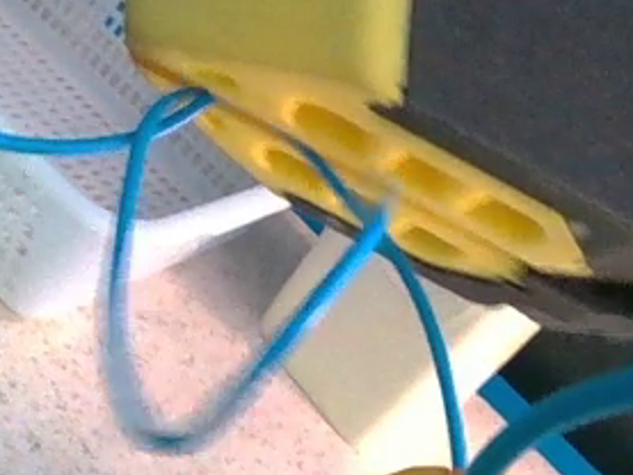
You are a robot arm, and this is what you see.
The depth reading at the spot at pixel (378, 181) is 11.1cm.
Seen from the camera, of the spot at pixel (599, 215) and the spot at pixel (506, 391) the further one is the spot at pixel (506, 391).
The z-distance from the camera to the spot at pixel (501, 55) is 9.3cm.
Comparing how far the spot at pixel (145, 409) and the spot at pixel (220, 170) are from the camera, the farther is the spot at pixel (220, 170).
